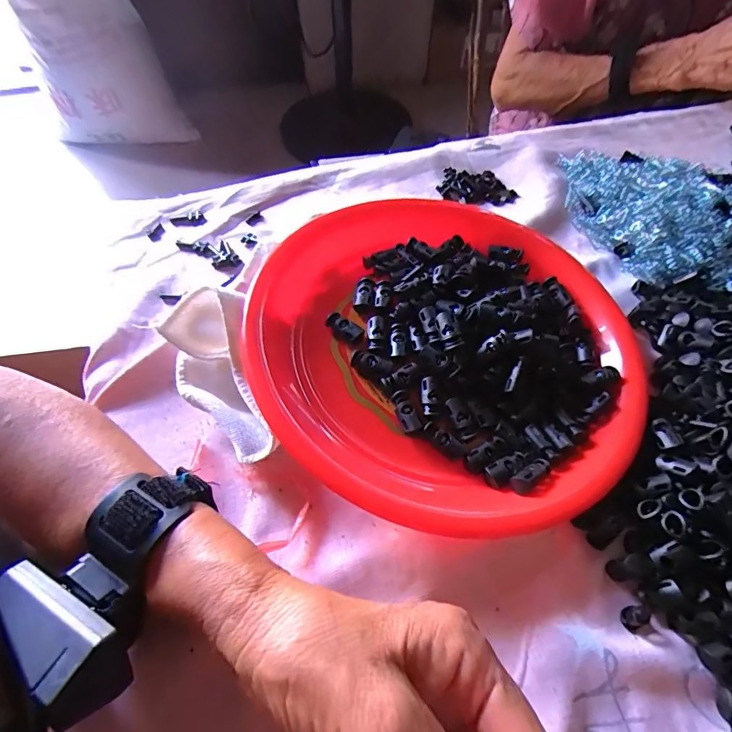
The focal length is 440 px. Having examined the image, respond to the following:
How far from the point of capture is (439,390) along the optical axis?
27.6cm

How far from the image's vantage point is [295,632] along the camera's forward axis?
155mm

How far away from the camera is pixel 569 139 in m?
0.46

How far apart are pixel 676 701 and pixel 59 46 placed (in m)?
1.60

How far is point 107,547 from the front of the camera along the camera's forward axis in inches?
7.61

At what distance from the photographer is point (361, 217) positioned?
343 mm

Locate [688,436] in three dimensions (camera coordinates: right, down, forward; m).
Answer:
(0.194, 0.042, 0.262)

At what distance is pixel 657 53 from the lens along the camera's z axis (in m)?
0.51

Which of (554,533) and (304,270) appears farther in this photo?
(304,270)

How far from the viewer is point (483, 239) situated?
1.152 ft

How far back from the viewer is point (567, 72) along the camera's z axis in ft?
1.84

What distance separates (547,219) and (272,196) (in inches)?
9.96

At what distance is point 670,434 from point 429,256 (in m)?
0.20

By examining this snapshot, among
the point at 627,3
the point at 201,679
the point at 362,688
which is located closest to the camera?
the point at 362,688

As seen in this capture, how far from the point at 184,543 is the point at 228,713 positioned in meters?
0.09

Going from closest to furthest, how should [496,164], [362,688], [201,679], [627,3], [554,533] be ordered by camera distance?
1. [362,688]
2. [201,679]
3. [554,533]
4. [496,164]
5. [627,3]

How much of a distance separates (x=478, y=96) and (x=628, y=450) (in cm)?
78.1

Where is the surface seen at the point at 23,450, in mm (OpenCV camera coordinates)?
(-170, 42, 217)

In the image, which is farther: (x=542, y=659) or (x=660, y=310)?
(x=660, y=310)

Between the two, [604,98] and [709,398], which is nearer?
[709,398]

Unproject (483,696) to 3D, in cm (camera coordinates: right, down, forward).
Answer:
(4.3, 12.0, 15.8)

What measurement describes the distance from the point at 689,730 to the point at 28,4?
1.50 m

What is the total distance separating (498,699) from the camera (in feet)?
0.52
